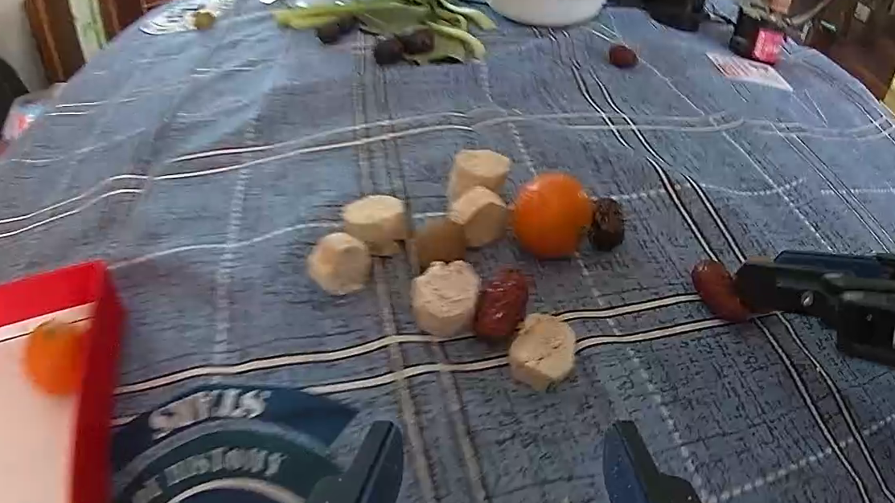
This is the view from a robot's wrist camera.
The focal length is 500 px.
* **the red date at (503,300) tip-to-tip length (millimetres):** 27
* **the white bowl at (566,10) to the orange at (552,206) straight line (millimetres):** 297
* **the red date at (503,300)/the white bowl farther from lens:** white bowl
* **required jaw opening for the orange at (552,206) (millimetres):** 31
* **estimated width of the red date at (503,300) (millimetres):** 17
